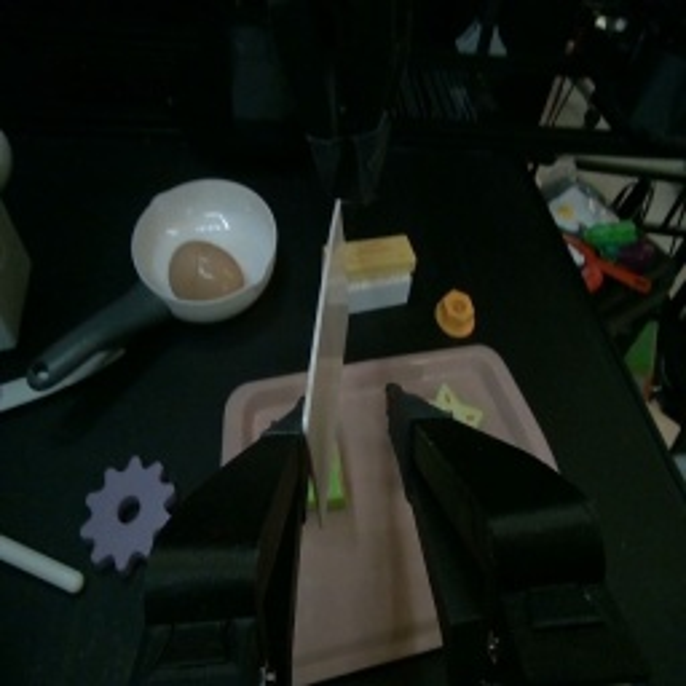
Could you tell me how far apart the pink board at (365, 590) and the brown ball at (207, 247) really are? Give it in centimetres. Return JSON. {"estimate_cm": 22.7}
Please, the length of the brown ball at (207, 247)? Give it in centimetres. Return JSON. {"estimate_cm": 5.6}
Pick the farther one: the purple gear at (127, 510) or the brown ball at (207, 247). Return JSON. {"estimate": "brown ball"}
